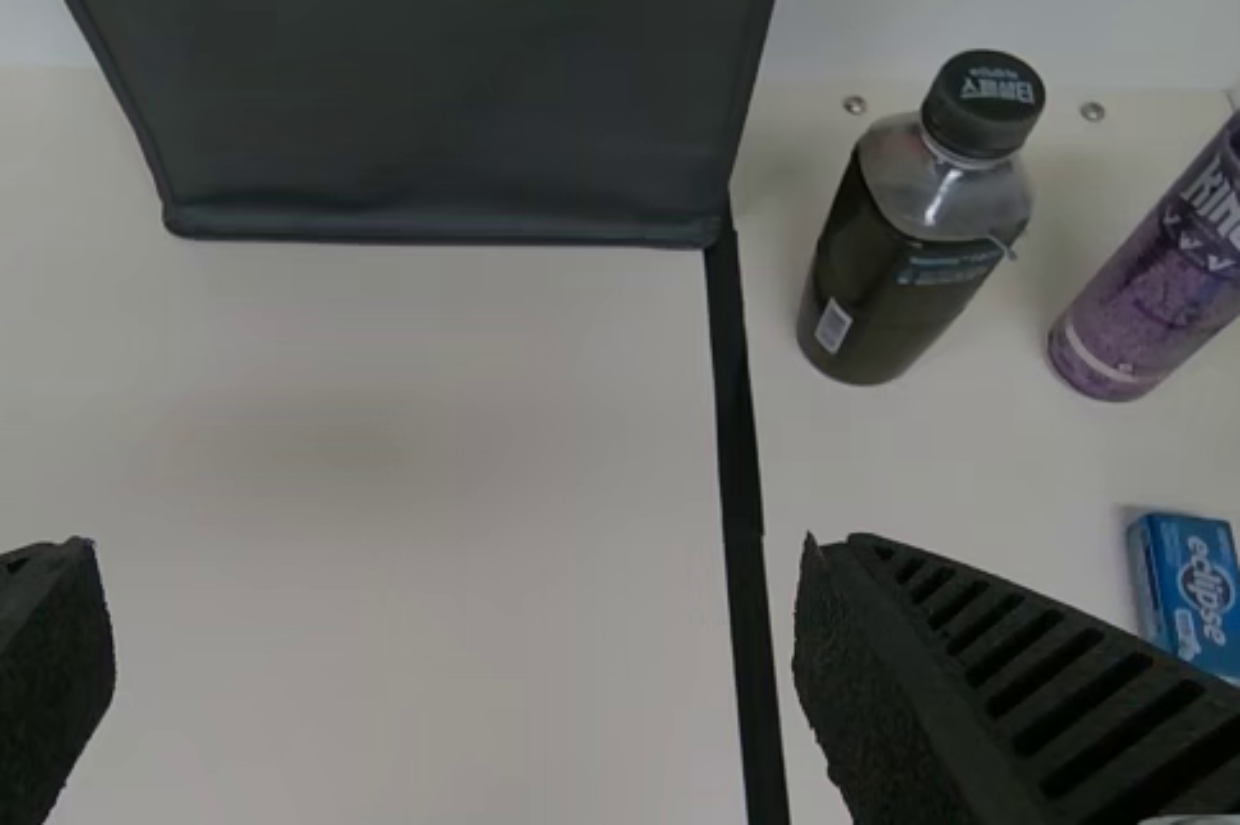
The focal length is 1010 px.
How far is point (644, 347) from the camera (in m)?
0.516
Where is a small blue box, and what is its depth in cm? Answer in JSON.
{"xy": [1184, 564], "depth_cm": 44.9}
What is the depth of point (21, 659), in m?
0.093
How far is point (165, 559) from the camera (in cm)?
46.4
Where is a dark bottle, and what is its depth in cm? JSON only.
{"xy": [936, 201], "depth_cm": 39.3}
